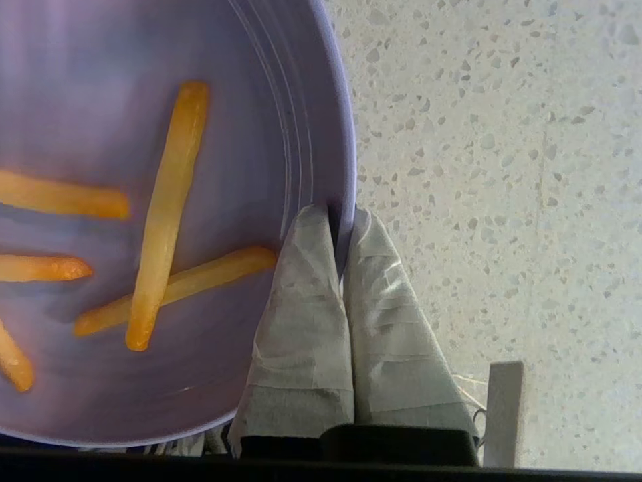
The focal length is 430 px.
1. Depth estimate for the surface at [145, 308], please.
about 0.152 meters
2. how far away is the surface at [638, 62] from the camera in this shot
about 0.120 meters
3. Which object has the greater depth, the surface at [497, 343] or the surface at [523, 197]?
the surface at [497, 343]
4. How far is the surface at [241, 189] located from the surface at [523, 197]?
about 0.090 meters
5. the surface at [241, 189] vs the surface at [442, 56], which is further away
the surface at [241, 189]
